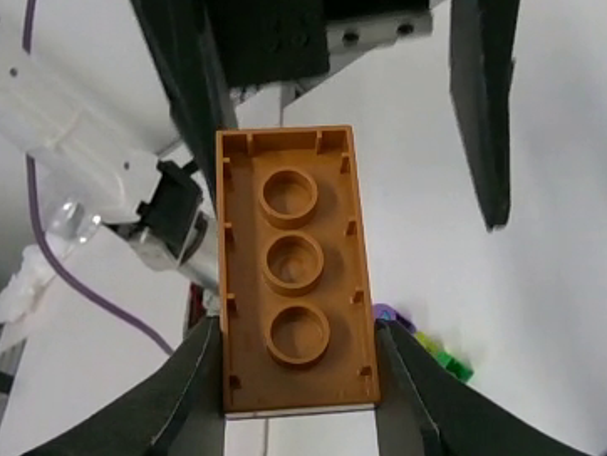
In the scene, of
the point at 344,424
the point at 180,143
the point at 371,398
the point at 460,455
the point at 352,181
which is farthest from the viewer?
the point at 180,143

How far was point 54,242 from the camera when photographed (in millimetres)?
1079

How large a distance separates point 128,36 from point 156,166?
0.379 metres

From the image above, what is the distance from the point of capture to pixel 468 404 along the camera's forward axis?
94mm

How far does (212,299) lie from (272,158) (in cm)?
56.9

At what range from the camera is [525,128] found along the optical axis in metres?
0.553

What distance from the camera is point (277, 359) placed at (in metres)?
0.131

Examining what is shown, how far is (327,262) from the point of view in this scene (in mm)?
146

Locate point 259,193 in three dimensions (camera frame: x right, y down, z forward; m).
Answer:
(-0.010, -0.008, 0.149)

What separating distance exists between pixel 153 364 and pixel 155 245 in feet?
0.628

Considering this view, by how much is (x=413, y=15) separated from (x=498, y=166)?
0.077 metres

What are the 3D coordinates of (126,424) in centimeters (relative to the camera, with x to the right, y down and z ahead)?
(-2.3, 2.6, 8.6)

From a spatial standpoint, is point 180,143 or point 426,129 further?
point 180,143

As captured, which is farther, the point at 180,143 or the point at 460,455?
the point at 180,143

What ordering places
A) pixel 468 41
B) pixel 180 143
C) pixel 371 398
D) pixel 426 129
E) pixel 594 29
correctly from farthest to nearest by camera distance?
1. pixel 180 143
2. pixel 426 129
3. pixel 594 29
4. pixel 468 41
5. pixel 371 398

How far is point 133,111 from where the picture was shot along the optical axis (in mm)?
994

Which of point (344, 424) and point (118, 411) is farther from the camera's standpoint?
point (344, 424)

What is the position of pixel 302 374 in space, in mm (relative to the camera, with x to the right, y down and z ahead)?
(0, 30, 133)

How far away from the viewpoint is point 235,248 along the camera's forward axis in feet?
0.479

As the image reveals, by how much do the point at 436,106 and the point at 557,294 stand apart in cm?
25.8

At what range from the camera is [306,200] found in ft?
0.502

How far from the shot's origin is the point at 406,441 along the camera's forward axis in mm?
100

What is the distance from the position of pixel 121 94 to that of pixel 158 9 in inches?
32.84
